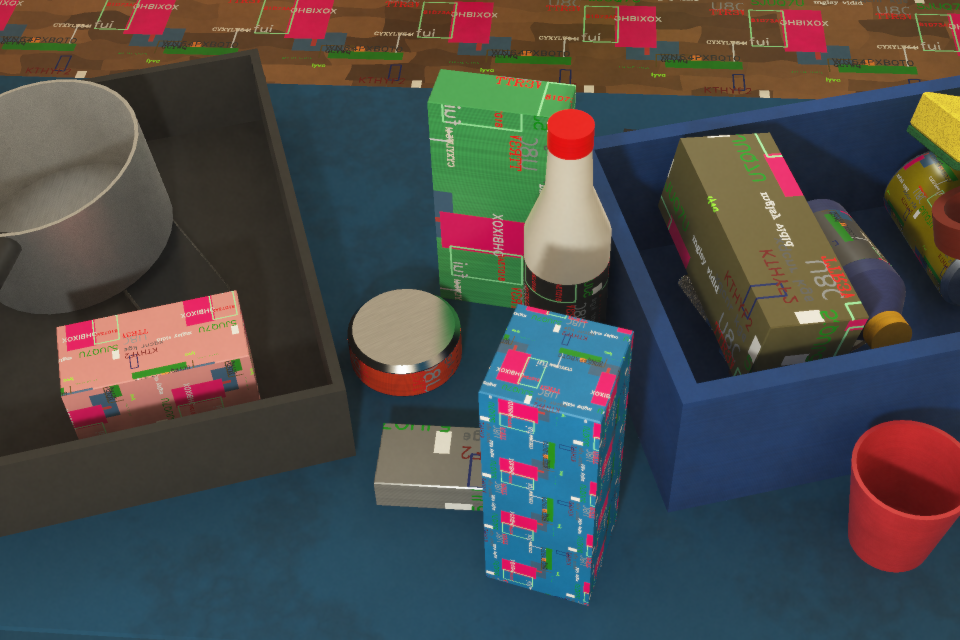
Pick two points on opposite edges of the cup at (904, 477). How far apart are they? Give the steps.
Actual size ≈ 10.0 cm
Edges: (904, 420), (904, 571)
Apparent size = 571 - 420 = 151 px
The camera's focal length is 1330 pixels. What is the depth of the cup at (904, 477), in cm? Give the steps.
Depth = focal length × actual size / apparent size = 1330 × 10.0 / 151 = 88.1 cm
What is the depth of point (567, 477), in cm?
77.4
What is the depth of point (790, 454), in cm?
90.0
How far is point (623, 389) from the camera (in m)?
0.79
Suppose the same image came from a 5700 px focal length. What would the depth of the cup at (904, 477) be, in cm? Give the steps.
Depth = focal length × actual size / apparent size = 5700 × 10.0 / 151 = 377.5 cm
